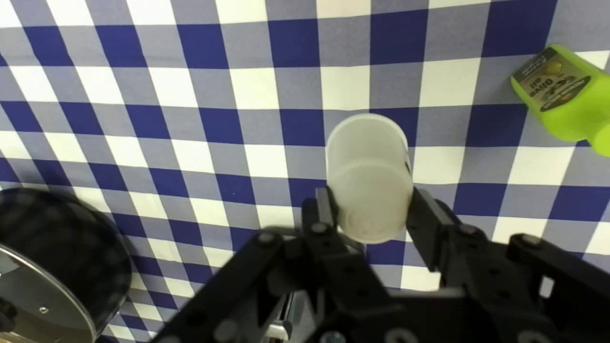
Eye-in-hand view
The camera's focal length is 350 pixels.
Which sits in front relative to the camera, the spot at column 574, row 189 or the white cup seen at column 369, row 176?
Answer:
the white cup seen at column 369, row 176
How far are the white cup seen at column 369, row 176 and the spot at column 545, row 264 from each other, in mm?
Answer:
68 millimeters
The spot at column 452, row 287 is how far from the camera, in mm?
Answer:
116 millimeters
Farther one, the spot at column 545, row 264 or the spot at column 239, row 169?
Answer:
the spot at column 239, row 169
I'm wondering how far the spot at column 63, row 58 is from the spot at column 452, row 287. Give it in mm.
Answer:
426 millimeters
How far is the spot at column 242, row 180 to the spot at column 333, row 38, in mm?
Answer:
191 millimeters
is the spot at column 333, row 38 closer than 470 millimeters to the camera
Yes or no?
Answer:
yes
